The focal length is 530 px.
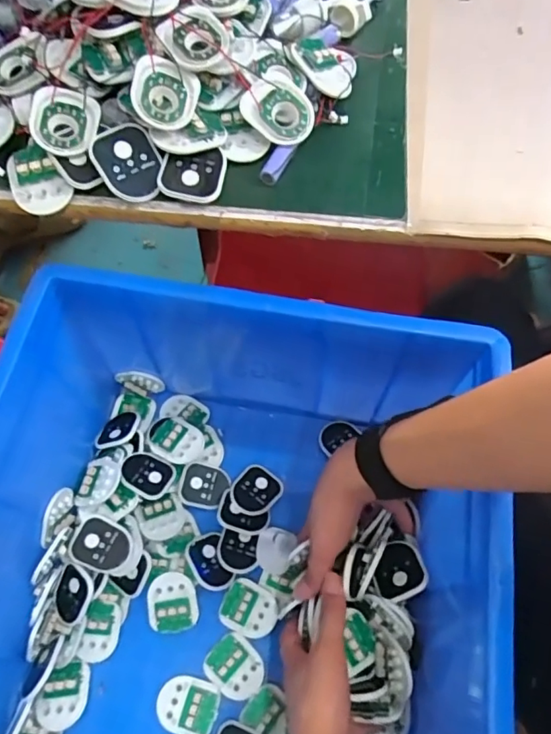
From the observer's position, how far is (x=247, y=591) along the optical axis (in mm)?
559

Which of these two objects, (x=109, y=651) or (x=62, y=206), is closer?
(x=62, y=206)

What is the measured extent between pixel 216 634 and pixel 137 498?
0.166 meters

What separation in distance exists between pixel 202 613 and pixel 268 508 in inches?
5.05

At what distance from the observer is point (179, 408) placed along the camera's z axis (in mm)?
658

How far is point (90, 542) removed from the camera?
533 millimetres

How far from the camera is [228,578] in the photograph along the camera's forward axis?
22.10 inches

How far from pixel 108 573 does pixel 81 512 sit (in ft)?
0.225

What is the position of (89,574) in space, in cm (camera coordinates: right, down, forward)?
(-18.7, 20.8, 53.3)

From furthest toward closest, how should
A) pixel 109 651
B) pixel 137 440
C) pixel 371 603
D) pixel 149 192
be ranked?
1. pixel 137 440
2. pixel 109 651
3. pixel 371 603
4. pixel 149 192

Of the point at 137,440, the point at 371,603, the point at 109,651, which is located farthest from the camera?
the point at 137,440

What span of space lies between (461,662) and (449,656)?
12mm

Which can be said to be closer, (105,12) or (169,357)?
(105,12)

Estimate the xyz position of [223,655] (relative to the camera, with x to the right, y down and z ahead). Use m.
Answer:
(-0.052, 0.292, 0.534)

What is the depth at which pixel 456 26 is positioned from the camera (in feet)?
1.771

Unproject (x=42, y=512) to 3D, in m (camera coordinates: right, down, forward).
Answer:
(-0.231, 0.145, 0.529)

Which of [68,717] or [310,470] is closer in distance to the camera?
[68,717]

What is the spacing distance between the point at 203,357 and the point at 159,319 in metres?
0.085

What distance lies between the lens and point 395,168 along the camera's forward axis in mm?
457

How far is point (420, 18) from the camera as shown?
548 millimetres

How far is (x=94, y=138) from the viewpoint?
16.79 inches

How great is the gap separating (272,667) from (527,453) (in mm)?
373

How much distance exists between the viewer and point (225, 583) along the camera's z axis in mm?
561
